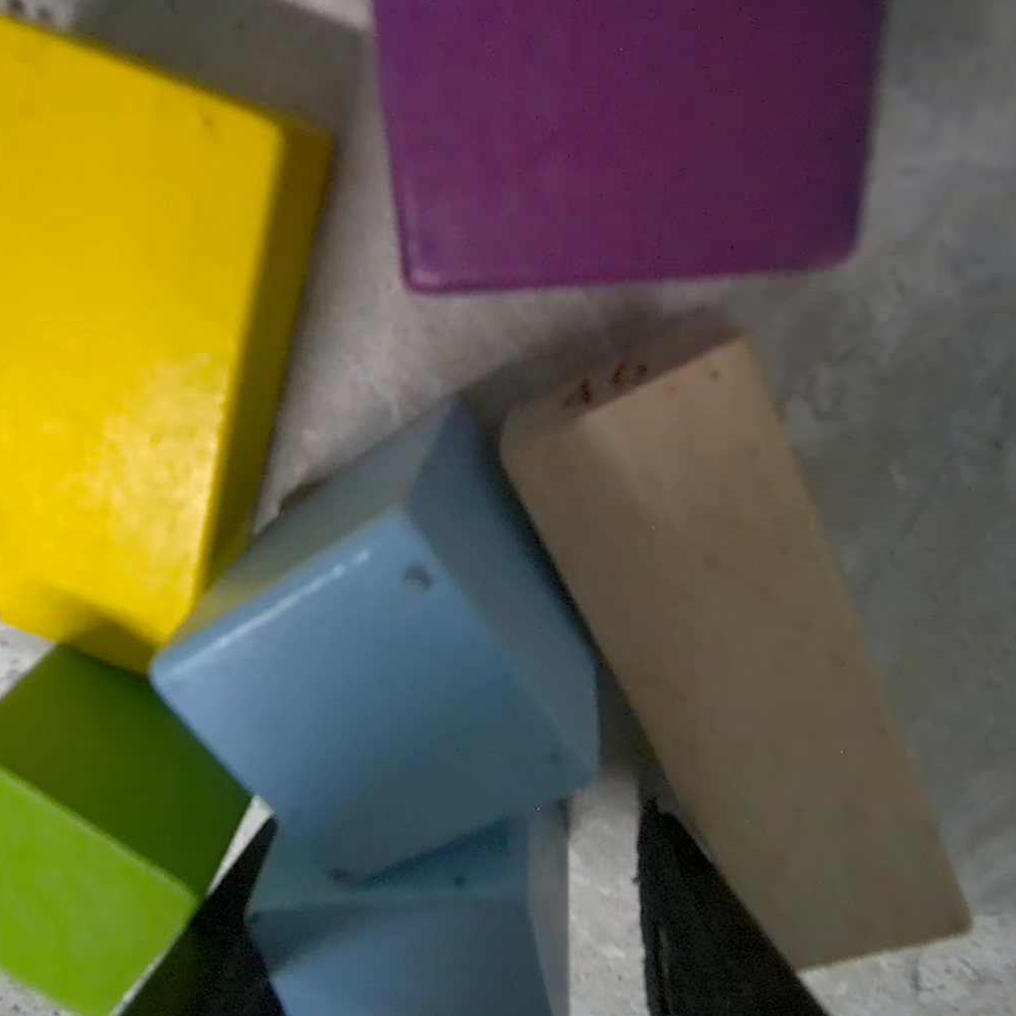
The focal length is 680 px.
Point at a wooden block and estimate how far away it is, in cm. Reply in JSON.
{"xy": [649, 459], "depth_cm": 6.3}
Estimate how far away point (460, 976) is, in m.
0.07
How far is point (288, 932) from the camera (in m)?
0.07
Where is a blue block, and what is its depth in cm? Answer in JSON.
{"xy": [380, 664], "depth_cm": 5.7}
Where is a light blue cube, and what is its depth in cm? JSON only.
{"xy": [420, 962], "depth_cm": 6.9}
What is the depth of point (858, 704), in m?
0.07
